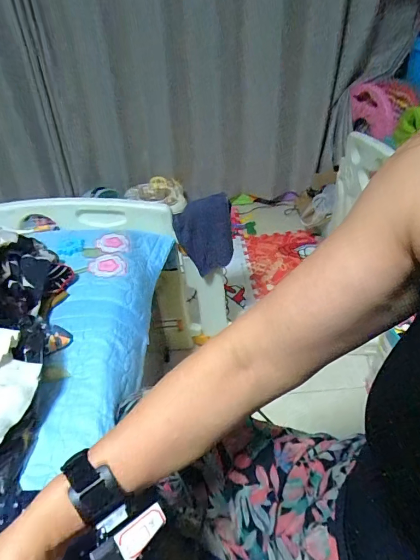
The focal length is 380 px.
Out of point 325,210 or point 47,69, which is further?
point 325,210

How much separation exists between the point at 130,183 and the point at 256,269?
995 mm

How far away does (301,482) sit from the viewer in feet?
1.511

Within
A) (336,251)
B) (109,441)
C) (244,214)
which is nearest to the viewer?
(336,251)

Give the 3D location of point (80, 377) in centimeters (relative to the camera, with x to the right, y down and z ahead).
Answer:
(-21.1, 15.9, 62.1)

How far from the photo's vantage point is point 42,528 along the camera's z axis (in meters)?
0.298

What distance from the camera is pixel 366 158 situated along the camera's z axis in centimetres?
127.0

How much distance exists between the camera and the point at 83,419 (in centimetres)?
57.7

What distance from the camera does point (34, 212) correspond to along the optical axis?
101.8 cm

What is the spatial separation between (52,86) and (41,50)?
21.3cm

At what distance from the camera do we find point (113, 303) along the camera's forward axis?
76.4 centimetres

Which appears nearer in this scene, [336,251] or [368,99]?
[336,251]

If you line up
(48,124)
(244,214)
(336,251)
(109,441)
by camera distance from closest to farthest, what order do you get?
(336,251) < (109,441) < (48,124) < (244,214)

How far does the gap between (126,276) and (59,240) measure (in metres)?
0.222

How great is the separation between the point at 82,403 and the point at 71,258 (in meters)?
0.390

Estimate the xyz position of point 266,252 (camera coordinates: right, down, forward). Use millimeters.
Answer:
(260, -127, 1750)

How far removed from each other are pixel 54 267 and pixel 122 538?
0.570m

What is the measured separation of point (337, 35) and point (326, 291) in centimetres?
187.3

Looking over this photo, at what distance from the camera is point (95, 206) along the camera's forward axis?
1014 millimetres

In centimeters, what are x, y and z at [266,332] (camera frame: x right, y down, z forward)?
(4.9, 4.6, 32.9)

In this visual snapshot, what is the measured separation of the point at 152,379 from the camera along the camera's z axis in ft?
4.092

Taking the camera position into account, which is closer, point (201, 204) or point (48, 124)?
point (201, 204)

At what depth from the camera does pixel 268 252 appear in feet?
5.723
